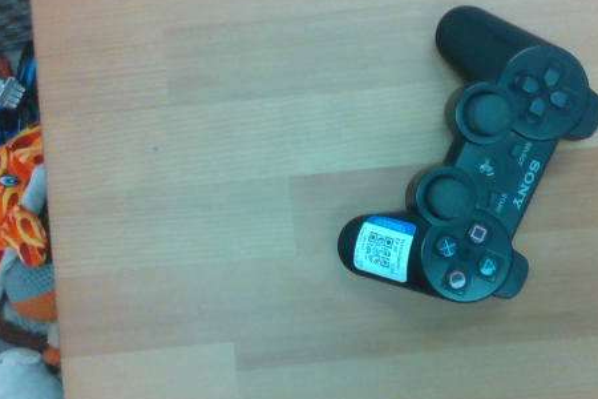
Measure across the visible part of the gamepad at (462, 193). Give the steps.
True size ≈ 12.2 cm
Edges: (417, 290), (536, 36)
Size in the image = √((536 - 417)² + (290 - 36)²) = 280 px
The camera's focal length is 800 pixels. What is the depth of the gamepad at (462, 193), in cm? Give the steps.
Depth = focal length × true size / size in the image = 800 × 12.2 / 280 = 34.9 cm
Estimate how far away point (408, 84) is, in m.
0.399
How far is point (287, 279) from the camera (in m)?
0.399
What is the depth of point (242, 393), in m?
0.400
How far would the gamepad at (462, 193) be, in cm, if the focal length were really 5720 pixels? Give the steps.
Depth = focal length × true size / size in the image = 5720 × 12.2 / 280 = 249.2 cm
